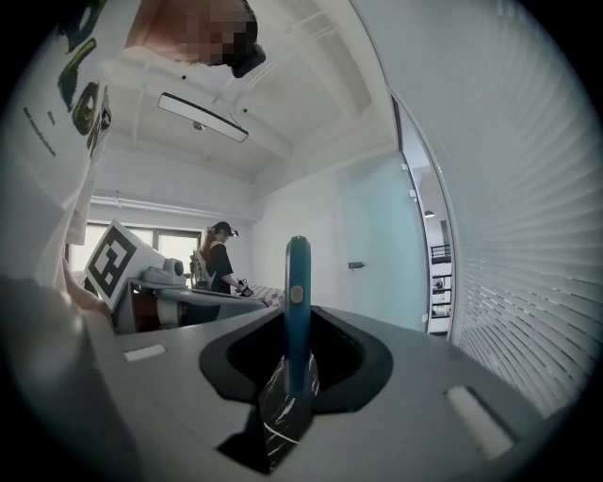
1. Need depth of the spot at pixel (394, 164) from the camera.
151.5 centimeters
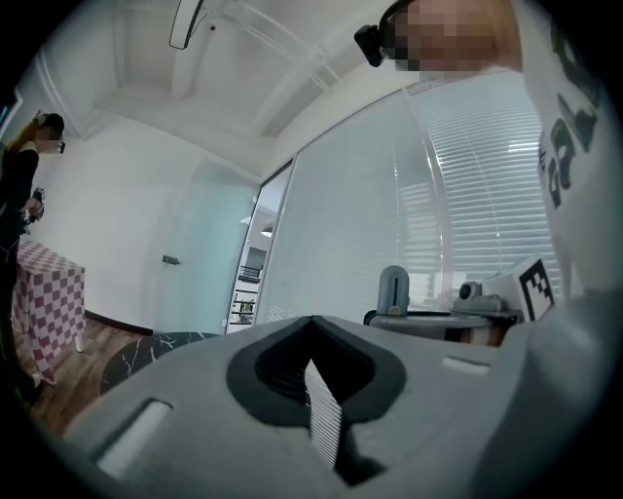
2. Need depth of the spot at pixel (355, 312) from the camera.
56.2 centimeters
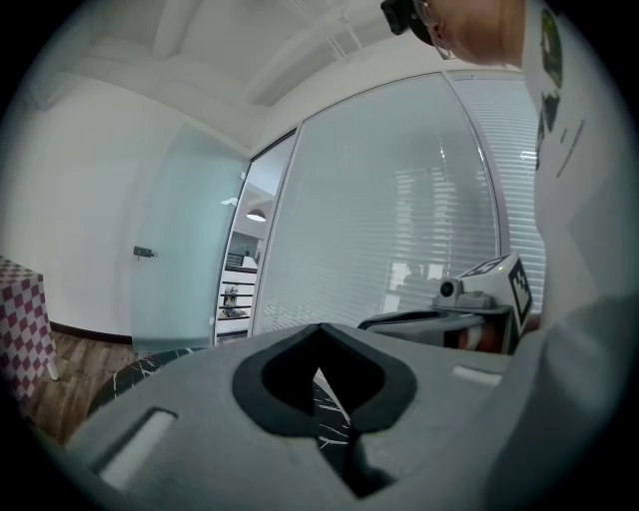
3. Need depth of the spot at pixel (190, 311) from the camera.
129.5 centimeters
